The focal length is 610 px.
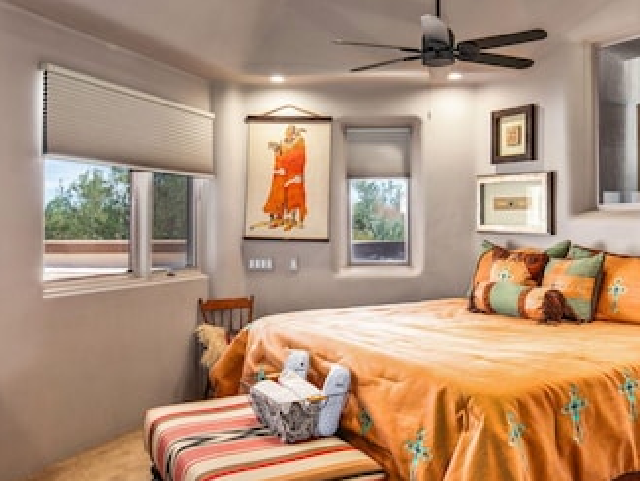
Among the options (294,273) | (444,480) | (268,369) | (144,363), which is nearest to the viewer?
(444,480)

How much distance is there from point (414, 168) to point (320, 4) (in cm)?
149

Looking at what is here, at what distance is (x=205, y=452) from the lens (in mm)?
2378

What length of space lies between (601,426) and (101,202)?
316cm

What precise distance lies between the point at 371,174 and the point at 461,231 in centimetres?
88

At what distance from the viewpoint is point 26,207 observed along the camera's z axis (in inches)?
134

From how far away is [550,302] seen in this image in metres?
3.35

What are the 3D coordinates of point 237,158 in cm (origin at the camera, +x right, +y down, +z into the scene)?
(-64, -65, 486)

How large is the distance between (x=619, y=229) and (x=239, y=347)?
99.0 inches

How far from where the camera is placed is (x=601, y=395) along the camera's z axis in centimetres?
227

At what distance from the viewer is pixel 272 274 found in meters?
4.89

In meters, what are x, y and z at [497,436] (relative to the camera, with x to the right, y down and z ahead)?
(0.57, 0.63, 1.95)

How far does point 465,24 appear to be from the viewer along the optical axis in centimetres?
437

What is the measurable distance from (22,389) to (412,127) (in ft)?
10.9

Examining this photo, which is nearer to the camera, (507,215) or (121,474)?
(121,474)

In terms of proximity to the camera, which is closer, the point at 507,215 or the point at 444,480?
the point at 444,480

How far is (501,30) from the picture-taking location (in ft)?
14.2

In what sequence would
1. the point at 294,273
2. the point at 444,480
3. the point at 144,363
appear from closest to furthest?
1. the point at 444,480
2. the point at 144,363
3. the point at 294,273

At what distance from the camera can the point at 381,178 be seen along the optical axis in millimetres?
5082

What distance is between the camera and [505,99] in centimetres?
464

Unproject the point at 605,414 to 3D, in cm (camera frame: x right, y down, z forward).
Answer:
(108, 66, 226)

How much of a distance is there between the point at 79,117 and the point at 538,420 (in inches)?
117
